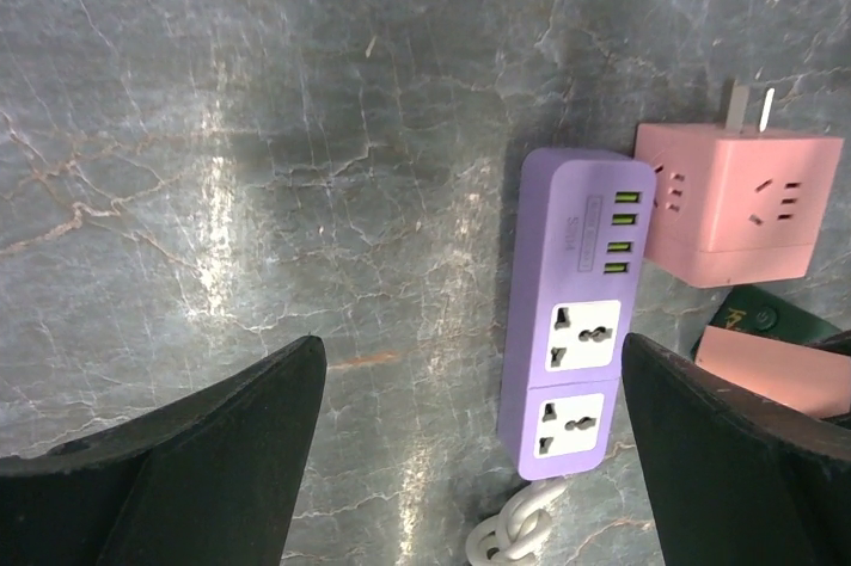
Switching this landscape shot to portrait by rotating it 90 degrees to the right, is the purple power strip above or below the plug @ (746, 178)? above
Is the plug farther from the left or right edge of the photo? left
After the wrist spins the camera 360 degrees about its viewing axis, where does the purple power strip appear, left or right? right
